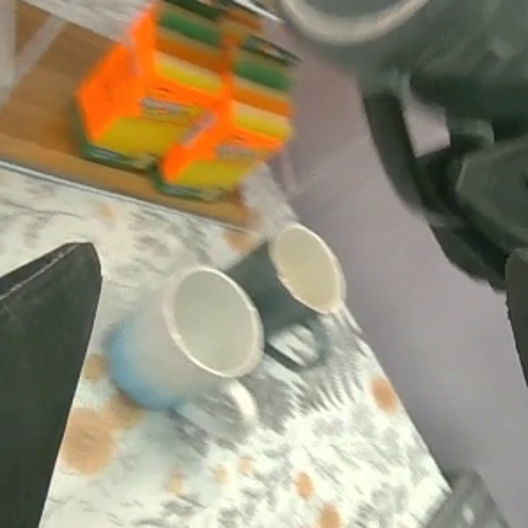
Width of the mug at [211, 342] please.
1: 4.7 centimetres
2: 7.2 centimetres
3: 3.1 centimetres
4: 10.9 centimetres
4: 10.9 centimetres
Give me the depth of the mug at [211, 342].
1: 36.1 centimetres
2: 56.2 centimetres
2: 56.2 centimetres
